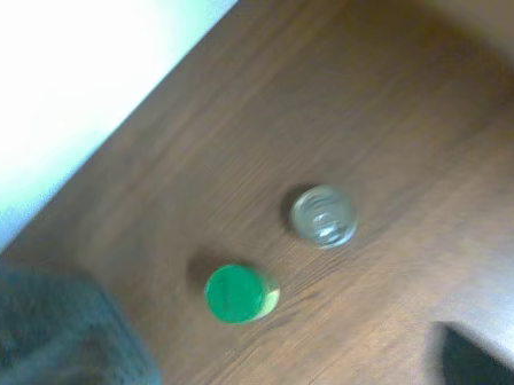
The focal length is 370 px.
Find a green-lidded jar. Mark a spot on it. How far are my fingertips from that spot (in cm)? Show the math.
Where the fingertips would meet: pixel (273, 341), depth ≈ 9.5 cm
Green-lidded jar: pixel (240, 292), depth ≈ 41.7 cm
Forward = object depth - fingertip depth = 41.7 - 9.5 = 32.2 cm
Right of the fingertips ≈ -3.8 cm
Down from the fingertips ≈ 6.4 cm
Total distance = √(forward² + right² + down²) = √(32.2² + (-3.8)² + 6.4²) = 33.0 cm
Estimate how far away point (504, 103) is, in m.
0.46
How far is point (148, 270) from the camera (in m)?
0.55
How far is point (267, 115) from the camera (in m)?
0.54
